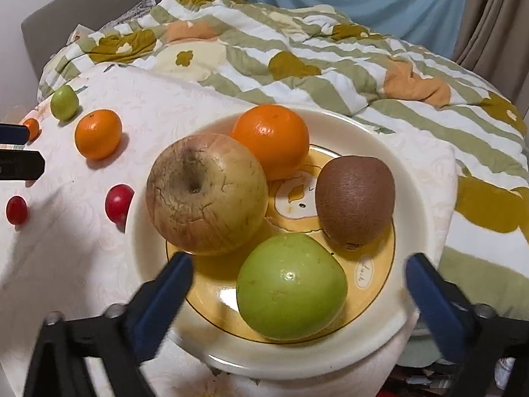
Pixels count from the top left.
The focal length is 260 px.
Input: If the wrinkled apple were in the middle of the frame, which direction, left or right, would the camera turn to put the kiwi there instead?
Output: right
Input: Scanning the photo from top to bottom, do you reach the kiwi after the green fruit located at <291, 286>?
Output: no
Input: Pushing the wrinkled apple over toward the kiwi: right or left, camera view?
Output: right
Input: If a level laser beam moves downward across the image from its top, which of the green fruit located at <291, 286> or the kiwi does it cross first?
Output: the kiwi
